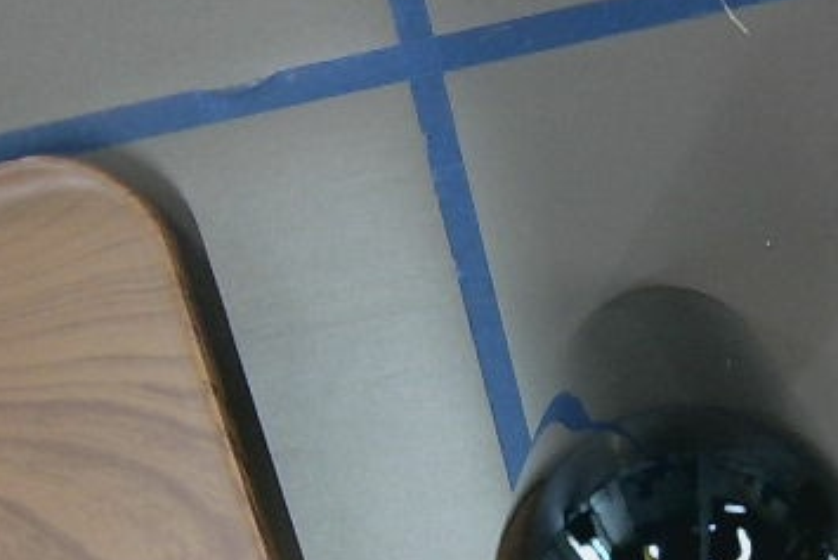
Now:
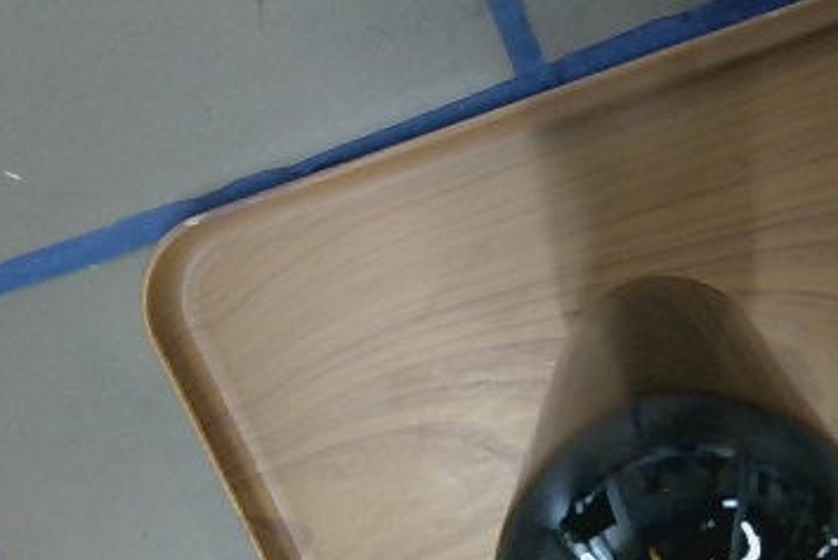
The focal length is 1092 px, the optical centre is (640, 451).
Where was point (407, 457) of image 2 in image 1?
out of view
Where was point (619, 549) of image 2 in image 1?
moved
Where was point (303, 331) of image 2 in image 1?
out of view
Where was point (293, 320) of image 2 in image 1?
out of view
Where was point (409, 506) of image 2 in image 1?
out of view
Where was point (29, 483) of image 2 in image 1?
out of view
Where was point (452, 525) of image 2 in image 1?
out of view
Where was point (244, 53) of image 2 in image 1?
out of view
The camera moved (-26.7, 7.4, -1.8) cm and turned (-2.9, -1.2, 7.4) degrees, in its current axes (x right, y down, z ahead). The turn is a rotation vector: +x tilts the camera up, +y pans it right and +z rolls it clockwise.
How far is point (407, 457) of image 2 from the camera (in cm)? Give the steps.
In image 1: out of view, so can't triangulate
Estimated depth ≈ 38.1 cm
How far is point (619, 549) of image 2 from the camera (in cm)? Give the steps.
In image 1: it moved, so can't triangulate
Estimated depth ≈ 18.0 cm
